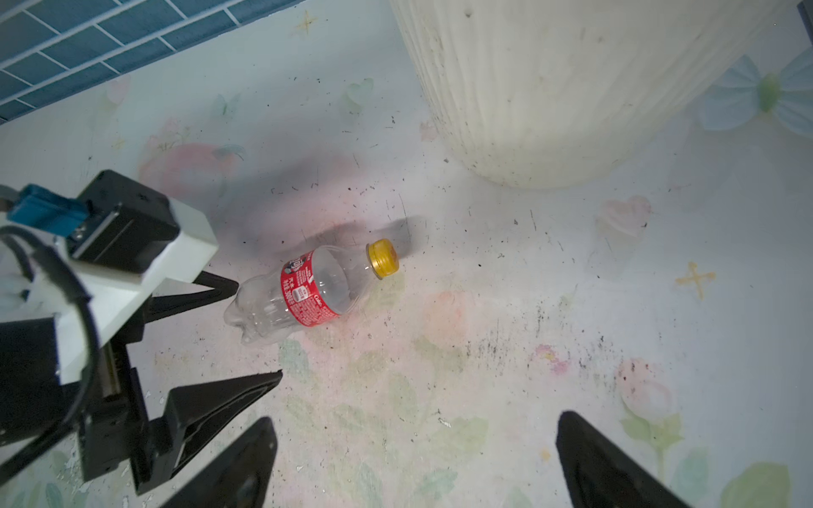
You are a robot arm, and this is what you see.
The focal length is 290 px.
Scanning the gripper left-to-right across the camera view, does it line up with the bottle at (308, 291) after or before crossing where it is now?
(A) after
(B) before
(B) before
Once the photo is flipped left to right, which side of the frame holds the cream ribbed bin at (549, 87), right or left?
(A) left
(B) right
(A) left
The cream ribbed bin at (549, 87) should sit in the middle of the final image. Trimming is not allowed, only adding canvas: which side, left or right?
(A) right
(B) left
(A) right
